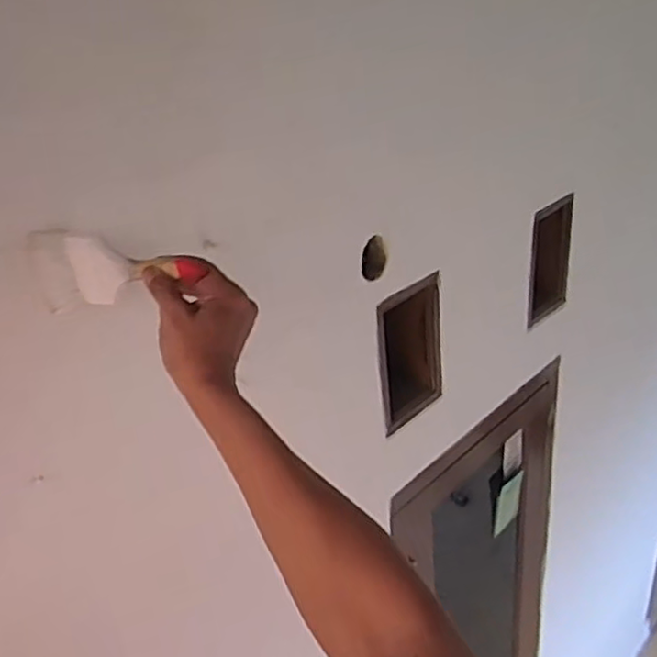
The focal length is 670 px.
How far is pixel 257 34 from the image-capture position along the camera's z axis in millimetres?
777

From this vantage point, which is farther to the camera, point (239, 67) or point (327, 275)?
point (327, 275)

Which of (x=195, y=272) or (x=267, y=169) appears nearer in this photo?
(x=195, y=272)

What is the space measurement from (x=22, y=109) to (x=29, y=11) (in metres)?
0.09

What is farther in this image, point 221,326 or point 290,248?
point 290,248

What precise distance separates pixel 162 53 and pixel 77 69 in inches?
3.70

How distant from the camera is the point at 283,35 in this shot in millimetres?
791

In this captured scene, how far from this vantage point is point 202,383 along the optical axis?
524mm

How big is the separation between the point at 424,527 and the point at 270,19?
92.5 centimetres

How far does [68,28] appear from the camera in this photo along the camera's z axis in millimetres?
675

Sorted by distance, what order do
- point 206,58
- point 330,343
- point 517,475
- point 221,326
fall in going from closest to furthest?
point 221,326, point 206,58, point 330,343, point 517,475

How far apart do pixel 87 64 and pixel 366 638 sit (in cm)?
61.4

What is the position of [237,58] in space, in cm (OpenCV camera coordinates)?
(-10.6, -31.5, 78.1)

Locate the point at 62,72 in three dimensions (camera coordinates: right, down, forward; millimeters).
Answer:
(-274, -264, 690)

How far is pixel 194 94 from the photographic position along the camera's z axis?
777 mm

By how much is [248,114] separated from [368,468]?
0.57m

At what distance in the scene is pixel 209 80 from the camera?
777mm

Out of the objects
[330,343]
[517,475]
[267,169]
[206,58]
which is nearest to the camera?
[206,58]

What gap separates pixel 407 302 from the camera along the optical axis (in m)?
1.01

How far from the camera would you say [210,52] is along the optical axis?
76.2cm

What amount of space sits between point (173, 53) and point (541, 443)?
3.761ft

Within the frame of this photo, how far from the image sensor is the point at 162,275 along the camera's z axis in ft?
1.84

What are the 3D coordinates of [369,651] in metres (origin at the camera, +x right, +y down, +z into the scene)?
(0.025, 0.194, 0.403)
